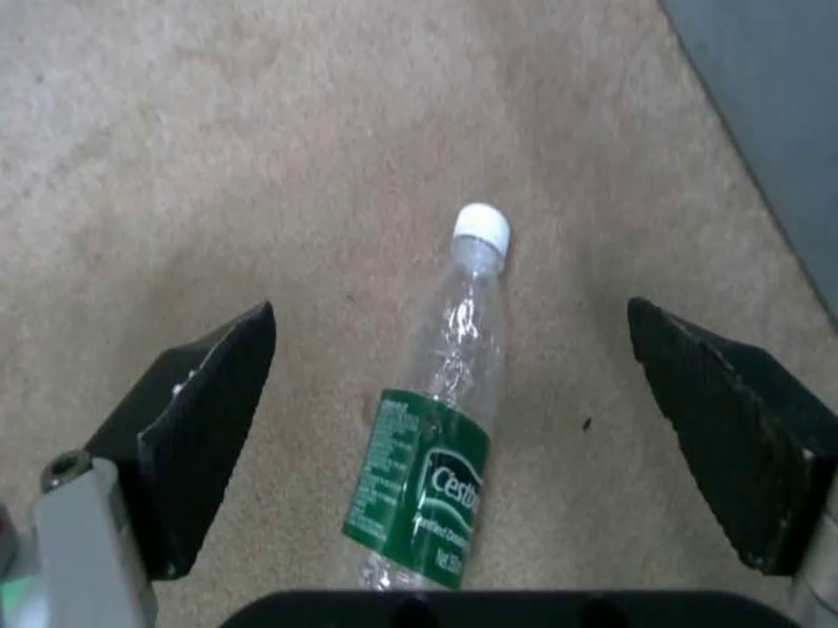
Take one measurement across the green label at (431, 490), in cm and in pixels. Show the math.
Real size ≈ 5.3 cm
Endpoints: (361, 469), (479, 504)
Size in pixels = sqrt((479 - 361)^2 + (504 - 469)^2) = 123 px
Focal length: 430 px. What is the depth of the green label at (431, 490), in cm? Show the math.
Depth = focal length * real size / size in pixels = 430 * 5.3 / 123 = 18.5 cm
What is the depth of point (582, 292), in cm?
25.4
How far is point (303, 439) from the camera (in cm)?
24.4
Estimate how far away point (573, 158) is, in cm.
27.8
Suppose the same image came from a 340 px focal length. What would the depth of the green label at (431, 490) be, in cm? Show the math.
Depth = focal length * real size / size in pixels = 340 * 5.3 / 123 = 14.7 cm
